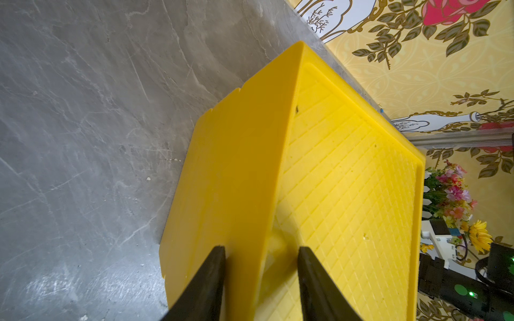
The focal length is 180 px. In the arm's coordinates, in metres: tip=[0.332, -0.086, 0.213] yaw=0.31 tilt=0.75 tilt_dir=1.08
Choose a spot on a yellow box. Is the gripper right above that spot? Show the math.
Yellow box: at (300, 171)
Spot straight below the gripper: (258, 257)
Offset right in the image ≈ 0.021 m
Offset up in the image ≈ 0.043 m
Image right, in the arm's axes = (cos(yaw), sin(yaw)) = (cos(0.31), sin(0.31)) = (0.952, 0.305)
Image up, in the arm's axes = (-sin(yaw), cos(yaw)) = (-0.305, 0.952)
Move = offset right × image right + offset up × image up = 0.021 × (0.952, 0.305) + 0.043 × (-0.305, 0.952) = (0.007, 0.047) m
Target = tip + move = (0.332, -0.086) + (0.007, 0.047) = (0.339, -0.039) m
Distance to move = √(0.007² + 0.047²) = 0.048 m
Lined up (within 0.02 m)? 0.048 ≥ 0.02, so no
